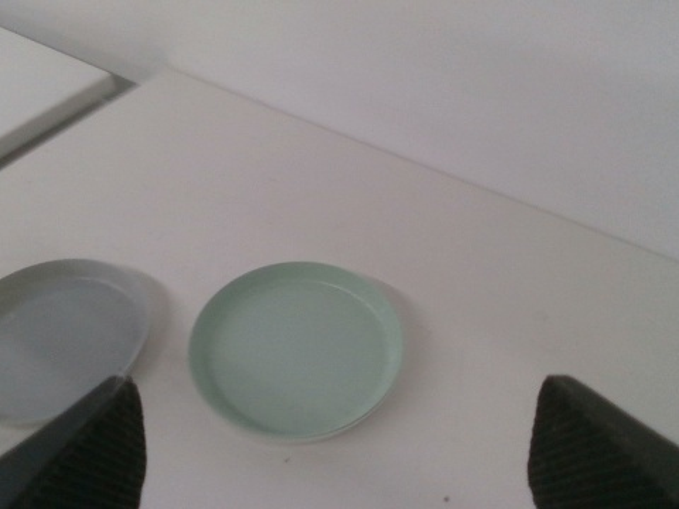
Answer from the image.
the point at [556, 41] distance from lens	0.56 meters
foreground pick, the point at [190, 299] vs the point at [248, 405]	the point at [248, 405]
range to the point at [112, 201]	0.70 meters
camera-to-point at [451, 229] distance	0.66 meters
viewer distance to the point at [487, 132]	0.66 meters
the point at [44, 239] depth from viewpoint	0.66 meters
